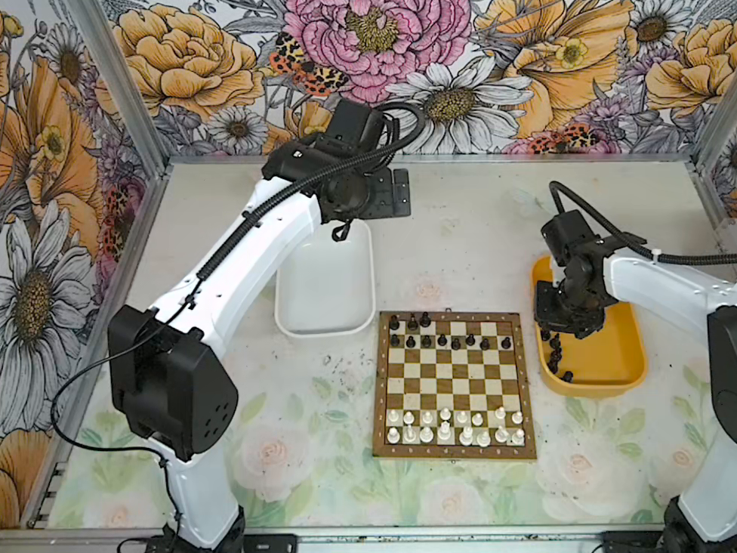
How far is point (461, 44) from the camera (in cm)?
108.0
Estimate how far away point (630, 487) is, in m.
0.827
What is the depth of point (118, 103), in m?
1.122
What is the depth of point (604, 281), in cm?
69.6
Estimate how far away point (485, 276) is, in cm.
105.1
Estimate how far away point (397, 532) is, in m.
0.789
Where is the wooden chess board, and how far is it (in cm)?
(454, 384), 90.3 cm
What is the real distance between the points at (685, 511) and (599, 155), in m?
0.809
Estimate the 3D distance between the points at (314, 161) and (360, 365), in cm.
46.3
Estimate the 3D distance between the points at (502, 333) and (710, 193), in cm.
63.2
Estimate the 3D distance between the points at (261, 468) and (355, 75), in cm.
71.5
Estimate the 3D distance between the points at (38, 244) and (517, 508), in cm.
81.1
